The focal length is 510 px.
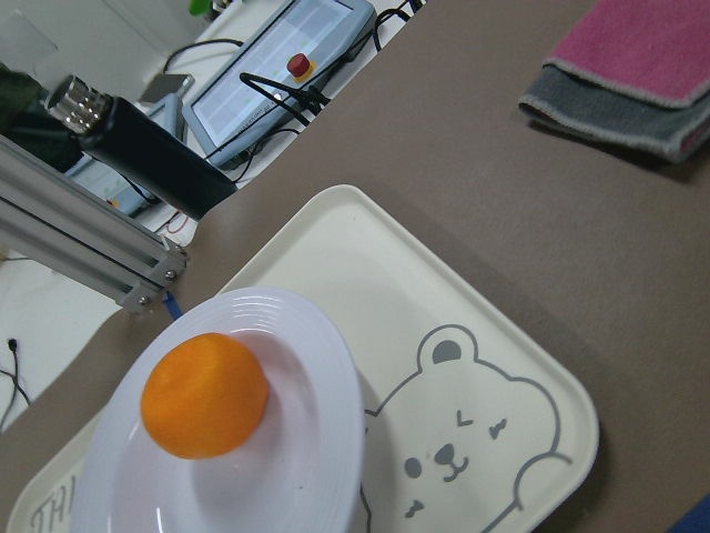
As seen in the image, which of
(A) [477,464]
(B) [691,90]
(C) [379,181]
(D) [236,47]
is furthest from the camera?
(D) [236,47]

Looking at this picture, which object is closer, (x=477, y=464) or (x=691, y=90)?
(x=477, y=464)

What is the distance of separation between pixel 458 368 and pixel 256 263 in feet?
0.62

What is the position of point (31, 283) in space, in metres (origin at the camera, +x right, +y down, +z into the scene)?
(-0.553, 0.033, 0.872)

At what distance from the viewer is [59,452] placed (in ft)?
1.36

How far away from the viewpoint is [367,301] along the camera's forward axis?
33.2 centimetres

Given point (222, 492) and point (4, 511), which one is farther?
point (4, 511)

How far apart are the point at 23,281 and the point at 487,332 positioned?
897 millimetres

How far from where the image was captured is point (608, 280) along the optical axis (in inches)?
10.23

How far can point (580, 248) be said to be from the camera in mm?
275

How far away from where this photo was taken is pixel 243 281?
400 mm

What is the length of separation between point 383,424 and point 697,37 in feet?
0.91

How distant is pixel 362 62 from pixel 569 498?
1.770 ft

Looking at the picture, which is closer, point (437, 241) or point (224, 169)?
point (437, 241)

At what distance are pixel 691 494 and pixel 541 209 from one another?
0.16m

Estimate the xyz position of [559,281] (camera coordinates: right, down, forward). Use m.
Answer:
(0.109, 0.009, 0.273)

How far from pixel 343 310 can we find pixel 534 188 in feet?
0.47

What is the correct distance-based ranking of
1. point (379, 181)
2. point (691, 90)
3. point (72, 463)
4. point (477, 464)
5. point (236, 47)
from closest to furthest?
point (477, 464), point (691, 90), point (379, 181), point (72, 463), point (236, 47)

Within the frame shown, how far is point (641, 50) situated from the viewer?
296 mm

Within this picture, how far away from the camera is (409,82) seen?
1.374 ft

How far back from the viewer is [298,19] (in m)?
0.75

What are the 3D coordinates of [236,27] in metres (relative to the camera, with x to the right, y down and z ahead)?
(-0.212, -0.426, 0.918)

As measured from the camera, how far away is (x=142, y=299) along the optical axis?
0.45 meters
